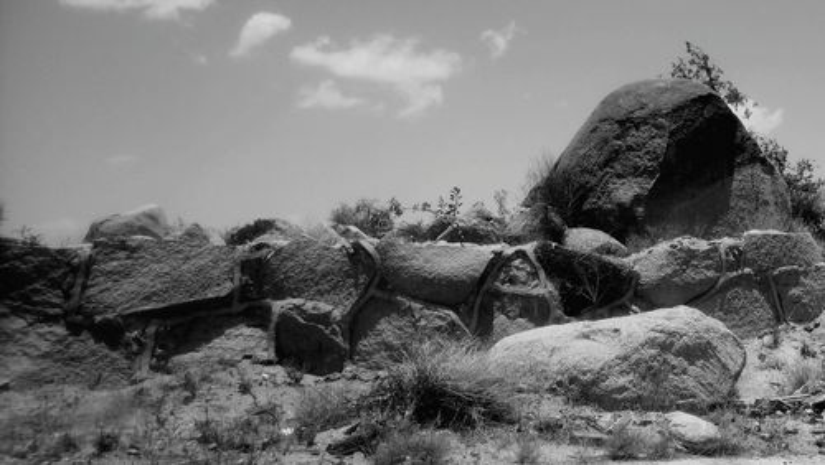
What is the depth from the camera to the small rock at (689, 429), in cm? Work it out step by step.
Edge pixels: (663, 415), (721, 436)
Real size across the view ≈ 36.9 cm
Size in pixels = √((721 − 663)² + (436 − 415)²) = 62 px
Focal length ≈ 830 px
Distance from the camera = focal length × real size ÷ size in pixels = 830 × 36.9 ÷ 62 = 494.0 cm
